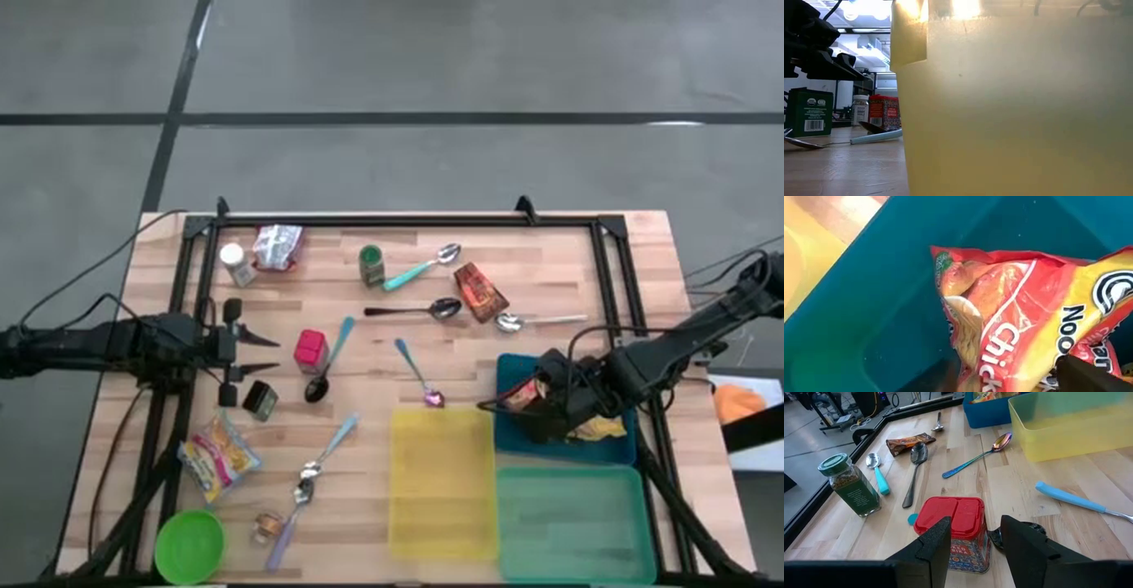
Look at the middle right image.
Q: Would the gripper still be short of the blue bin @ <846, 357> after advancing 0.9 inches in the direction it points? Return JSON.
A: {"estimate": true}
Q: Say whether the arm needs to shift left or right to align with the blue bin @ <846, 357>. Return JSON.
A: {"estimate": "left"}
